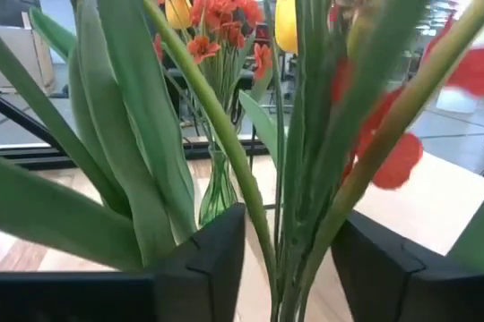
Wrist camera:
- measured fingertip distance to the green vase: 34 centimeters.
